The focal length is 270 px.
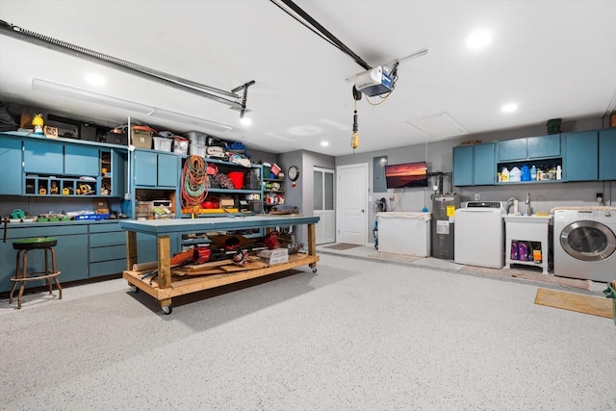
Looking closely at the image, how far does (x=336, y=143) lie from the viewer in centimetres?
624

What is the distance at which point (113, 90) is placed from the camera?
3.36 meters

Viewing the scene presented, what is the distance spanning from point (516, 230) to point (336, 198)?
4.33 m

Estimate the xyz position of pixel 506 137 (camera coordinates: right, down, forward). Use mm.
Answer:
(3854, -1325, 5168)

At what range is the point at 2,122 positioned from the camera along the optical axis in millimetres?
3250

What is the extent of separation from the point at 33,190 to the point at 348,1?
466cm

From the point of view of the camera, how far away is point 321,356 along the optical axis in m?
1.92

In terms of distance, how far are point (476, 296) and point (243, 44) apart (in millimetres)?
3729

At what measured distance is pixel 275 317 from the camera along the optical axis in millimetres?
2607

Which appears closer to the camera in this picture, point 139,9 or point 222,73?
point 139,9

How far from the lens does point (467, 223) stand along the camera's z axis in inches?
190

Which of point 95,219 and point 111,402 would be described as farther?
point 95,219

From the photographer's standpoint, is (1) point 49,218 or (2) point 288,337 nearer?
(2) point 288,337

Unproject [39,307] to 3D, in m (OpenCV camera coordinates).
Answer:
(-2.91, 1.11, 2.89)

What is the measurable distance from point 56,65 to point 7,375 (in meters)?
2.83

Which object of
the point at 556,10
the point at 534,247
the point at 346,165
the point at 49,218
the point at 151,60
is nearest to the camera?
the point at 556,10

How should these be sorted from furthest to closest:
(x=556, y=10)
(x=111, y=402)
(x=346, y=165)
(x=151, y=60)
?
(x=346, y=165), (x=151, y=60), (x=556, y=10), (x=111, y=402)

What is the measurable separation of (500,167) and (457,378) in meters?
4.73

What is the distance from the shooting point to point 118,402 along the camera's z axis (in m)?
1.46

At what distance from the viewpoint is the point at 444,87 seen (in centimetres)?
325

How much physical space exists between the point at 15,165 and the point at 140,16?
9.87 feet

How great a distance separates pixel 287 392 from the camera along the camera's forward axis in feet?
5.08

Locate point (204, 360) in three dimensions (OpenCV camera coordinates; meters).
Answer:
(-0.72, 1.08, 1.86)
